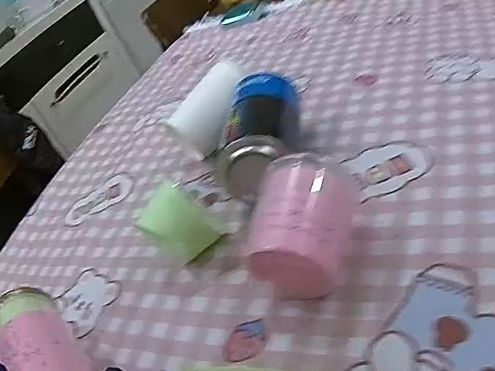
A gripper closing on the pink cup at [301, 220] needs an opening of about 6.0 cm.
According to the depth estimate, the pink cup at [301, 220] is 25.5 cm from the camera.
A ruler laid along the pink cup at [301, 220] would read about 9.0 cm.
